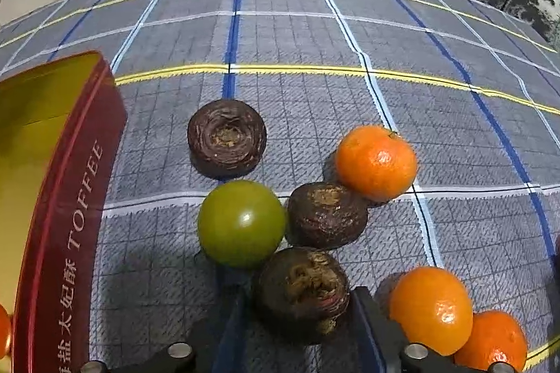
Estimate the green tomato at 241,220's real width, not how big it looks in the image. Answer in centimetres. 3.4
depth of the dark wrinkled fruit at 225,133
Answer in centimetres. 14.0
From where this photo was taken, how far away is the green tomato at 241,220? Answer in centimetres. 10.9
